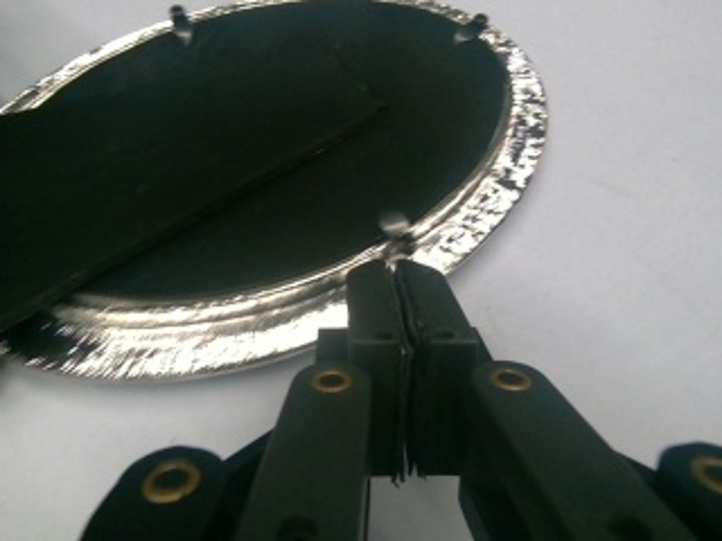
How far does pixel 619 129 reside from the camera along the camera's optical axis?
15.8cm

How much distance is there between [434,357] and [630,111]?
0.448 ft

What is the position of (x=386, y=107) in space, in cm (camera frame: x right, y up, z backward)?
(0.7, 4.6, -13.7)

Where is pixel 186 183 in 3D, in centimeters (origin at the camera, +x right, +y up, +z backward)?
(-3.8, 1.9, -10.6)

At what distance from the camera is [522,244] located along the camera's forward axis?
0.430 ft

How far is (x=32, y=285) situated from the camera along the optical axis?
0.084m

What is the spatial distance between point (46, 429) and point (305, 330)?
0.059 m

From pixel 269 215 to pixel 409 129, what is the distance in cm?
4.8

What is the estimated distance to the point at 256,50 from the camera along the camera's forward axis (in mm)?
153

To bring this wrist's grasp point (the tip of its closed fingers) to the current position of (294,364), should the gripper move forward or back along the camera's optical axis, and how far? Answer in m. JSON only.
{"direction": "back", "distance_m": 0.019}

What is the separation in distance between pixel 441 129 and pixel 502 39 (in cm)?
5.8

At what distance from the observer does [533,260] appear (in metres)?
0.129

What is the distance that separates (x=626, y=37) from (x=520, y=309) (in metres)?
0.130

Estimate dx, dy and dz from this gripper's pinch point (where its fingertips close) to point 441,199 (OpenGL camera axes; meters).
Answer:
(0.013, 0.023, 0.001)

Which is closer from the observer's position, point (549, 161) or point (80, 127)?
point (80, 127)

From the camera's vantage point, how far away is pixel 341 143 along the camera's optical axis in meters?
0.127

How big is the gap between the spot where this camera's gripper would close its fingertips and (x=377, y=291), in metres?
0.027

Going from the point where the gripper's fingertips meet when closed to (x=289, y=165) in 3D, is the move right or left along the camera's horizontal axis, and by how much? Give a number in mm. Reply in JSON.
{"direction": "left", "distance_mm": 23}

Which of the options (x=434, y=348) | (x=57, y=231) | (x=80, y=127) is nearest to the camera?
(x=434, y=348)

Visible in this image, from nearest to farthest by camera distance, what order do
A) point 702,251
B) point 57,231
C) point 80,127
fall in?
point 57,231 → point 80,127 → point 702,251

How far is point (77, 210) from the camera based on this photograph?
0.096 metres

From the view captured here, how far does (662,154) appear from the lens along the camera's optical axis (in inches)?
6.01

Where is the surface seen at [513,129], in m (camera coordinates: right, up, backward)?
(0.040, 0.037, -0.131)

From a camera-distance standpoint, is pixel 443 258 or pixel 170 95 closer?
pixel 443 258

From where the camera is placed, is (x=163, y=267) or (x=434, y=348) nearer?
(x=434, y=348)

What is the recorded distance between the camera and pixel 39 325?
0.285ft

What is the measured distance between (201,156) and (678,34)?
0.603ft
